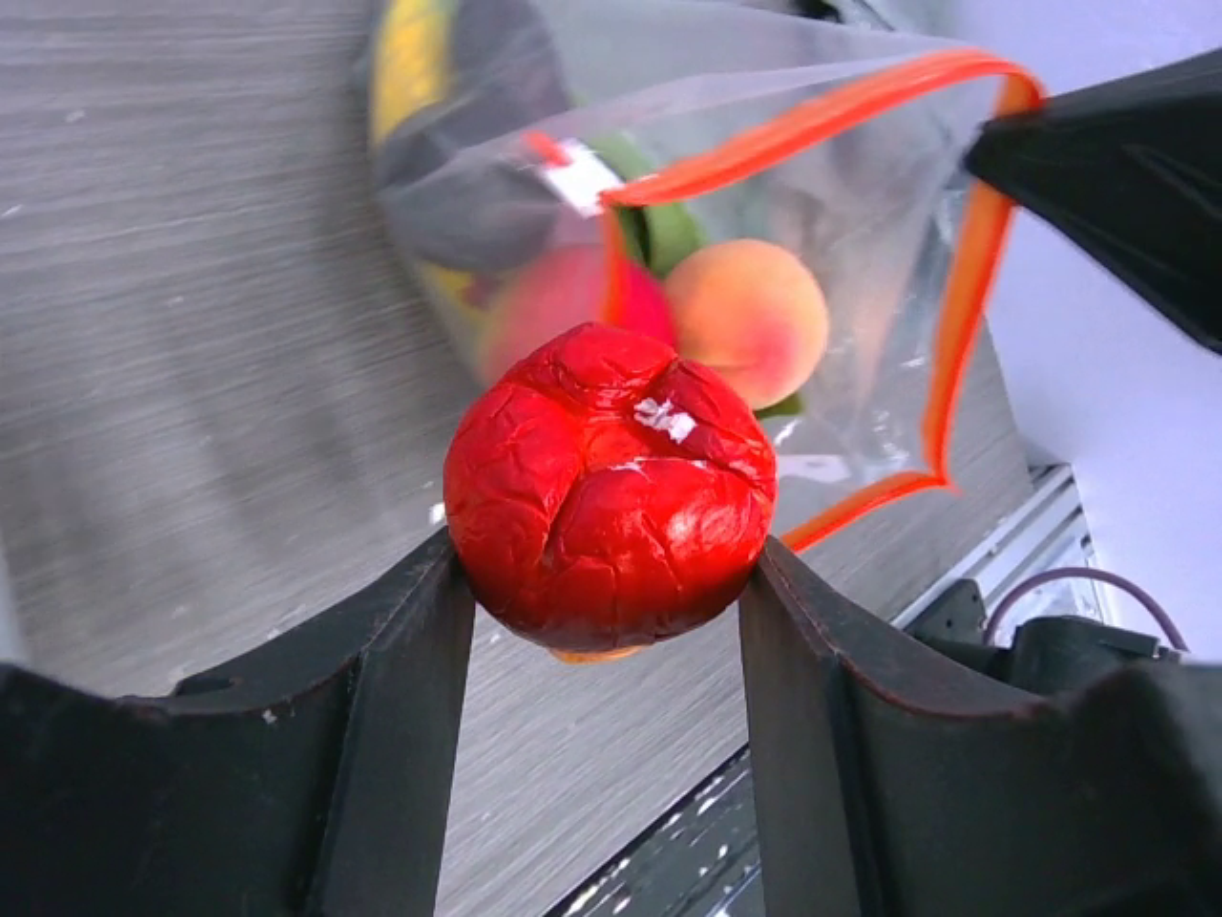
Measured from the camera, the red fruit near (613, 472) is 117 millimeters away.
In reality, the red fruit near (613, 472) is 55 millimeters wide.
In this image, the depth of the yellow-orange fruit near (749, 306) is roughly 291 millimeters.
